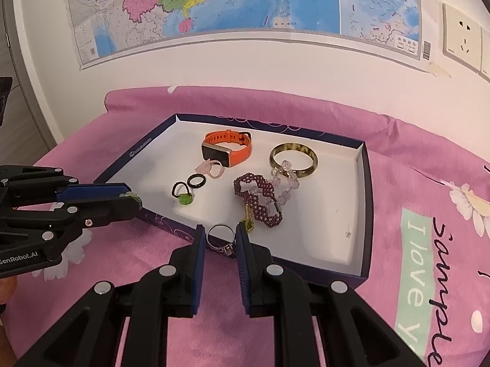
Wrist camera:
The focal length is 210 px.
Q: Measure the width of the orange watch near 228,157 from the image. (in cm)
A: About 6.2 centimeters across.
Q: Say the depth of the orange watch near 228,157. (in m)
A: The camera is 0.253 meters from the orange watch near 228,157.
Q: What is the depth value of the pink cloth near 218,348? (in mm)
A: Its depth is about 118 millimeters.
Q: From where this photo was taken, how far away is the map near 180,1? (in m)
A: It's about 0.294 meters away.
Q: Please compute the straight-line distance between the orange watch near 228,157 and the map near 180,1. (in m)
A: The distance is about 0.328 meters.
